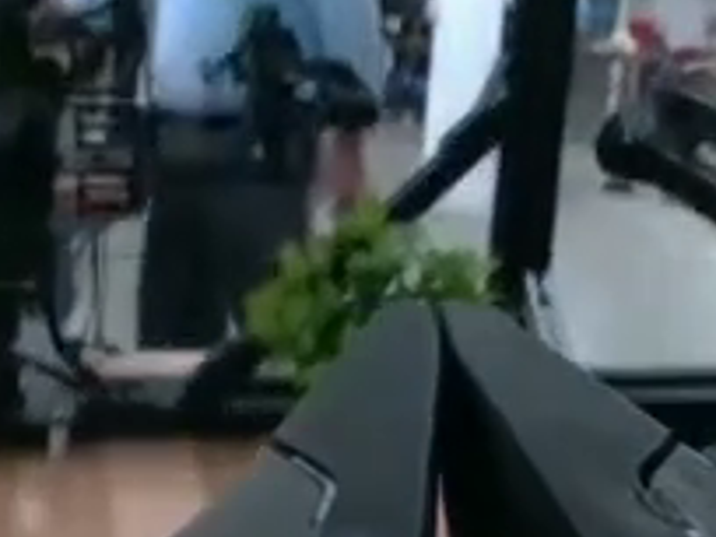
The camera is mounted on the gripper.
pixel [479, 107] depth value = 76 centimetres
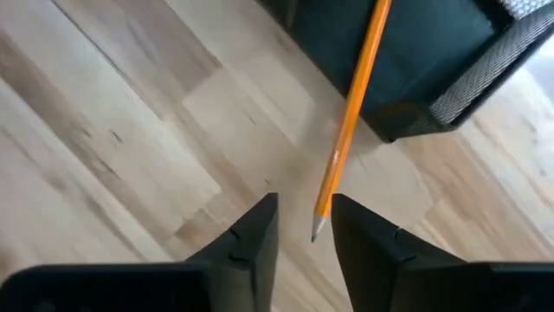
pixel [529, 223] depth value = 16 centimetres
